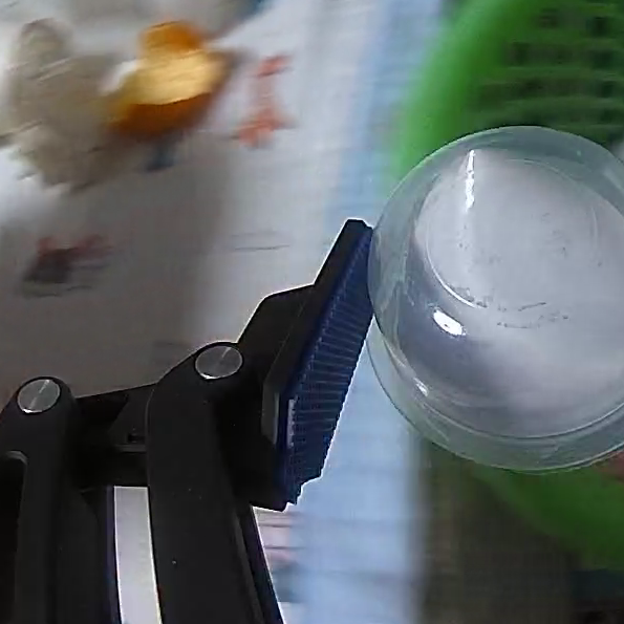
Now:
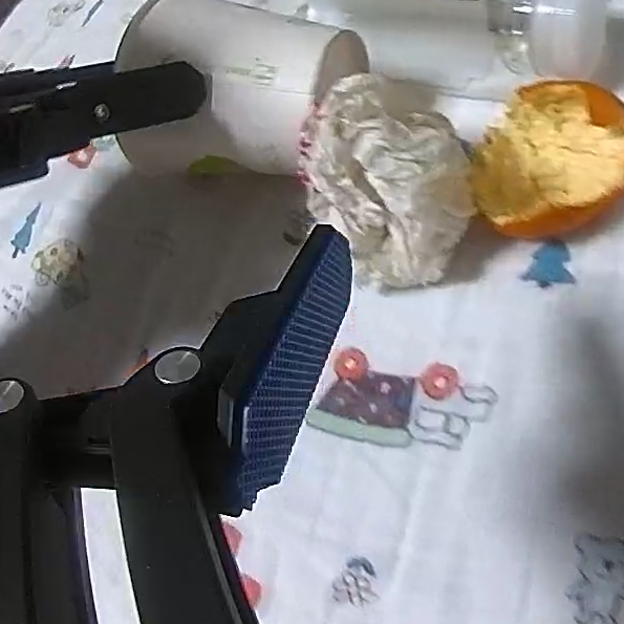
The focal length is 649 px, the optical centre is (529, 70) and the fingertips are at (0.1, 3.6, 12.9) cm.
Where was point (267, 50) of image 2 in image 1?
out of view
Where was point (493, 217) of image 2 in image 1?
[113, 125]
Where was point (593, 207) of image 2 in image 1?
[171, 110]
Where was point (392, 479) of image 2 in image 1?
[54, 317]
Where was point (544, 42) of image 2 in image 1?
[153, 2]
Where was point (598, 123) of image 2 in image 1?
[183, 50]
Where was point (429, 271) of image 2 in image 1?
[80, 169]
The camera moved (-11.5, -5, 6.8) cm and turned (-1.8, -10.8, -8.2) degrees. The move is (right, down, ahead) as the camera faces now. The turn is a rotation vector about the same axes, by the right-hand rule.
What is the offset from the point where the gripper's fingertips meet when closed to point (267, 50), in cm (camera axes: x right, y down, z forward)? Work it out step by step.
Same point in image 1: out of view, so can't triangulate
Estimated depth: about 20.3 cm
Right of the camera: about -8.7 cm
Down from the camera: about -0.7 cm
From the fingertips = (right, down, depth) - fingertips = (-8.7, -0.7, 20.3) - (0.1, 3.6, 12.9) = (-8.8, -4.3, 7.4) cm
Is that point where the fingertips would close? no
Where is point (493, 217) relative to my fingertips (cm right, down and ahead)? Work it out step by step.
Same point in image 1: (113, 125)
Lens distortion: too large to triangulate
Estimated depth: about 18.8 cm
Right of the camera = (x - centre x) * depth / focal length = (493 - 529) * 18.8 / 649 = -1.0 cm
Down from the camera = (y - centre y) * depth / focal length = (217 - 70) * 18.8 / 649 = 4.3 cm
From the fingertips = (right, down, depth) - fingertips = (-1.0, 4.3, 18.8) - (0.1, 3.6, 12.9) = (-1.1, 0.7, 5.9) cm
Is that point where the fingertips would close? no
